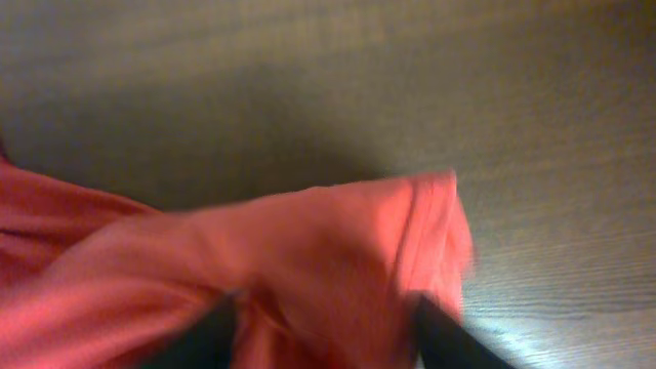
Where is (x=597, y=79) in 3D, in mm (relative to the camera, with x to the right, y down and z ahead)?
(254, -97, 308)

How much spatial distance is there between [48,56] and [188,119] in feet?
0.50

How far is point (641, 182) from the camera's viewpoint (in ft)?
0.97

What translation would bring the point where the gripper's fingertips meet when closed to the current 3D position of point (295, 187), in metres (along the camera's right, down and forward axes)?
(-0.026, -0.032, 0.207)

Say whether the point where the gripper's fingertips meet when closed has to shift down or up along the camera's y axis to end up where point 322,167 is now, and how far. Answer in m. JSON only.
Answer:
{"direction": "up", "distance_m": 0.049}

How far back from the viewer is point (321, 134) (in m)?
0.31

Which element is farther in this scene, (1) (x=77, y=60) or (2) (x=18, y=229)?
(1) (x=77, y=60)

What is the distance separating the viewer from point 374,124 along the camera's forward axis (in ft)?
1.00

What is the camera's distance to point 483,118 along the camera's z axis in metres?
0.31

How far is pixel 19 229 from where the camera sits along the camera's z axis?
290 millimetres

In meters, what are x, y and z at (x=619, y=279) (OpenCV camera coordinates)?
(0.257, 0.084, 0.288)

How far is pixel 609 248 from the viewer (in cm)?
29.1

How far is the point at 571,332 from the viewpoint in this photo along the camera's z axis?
28.4 cm

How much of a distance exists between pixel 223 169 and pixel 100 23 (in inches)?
7.55

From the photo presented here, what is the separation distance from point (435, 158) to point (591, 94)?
160 millimetres

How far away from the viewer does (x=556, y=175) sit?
0.30m

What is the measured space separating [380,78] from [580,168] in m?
0.20

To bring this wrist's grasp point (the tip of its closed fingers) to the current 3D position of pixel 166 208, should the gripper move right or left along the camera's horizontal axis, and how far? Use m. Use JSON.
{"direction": "left", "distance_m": 0.144}

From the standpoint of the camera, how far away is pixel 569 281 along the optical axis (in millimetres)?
288

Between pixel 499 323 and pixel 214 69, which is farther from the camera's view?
pixel 214 69

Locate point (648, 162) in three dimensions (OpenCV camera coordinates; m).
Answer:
(0.293, -0.019, 0.299)

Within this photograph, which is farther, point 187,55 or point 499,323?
point 187,55

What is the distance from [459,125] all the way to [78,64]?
1.203 ft

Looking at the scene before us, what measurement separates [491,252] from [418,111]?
0.14 m

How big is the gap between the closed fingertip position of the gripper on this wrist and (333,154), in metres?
0.22
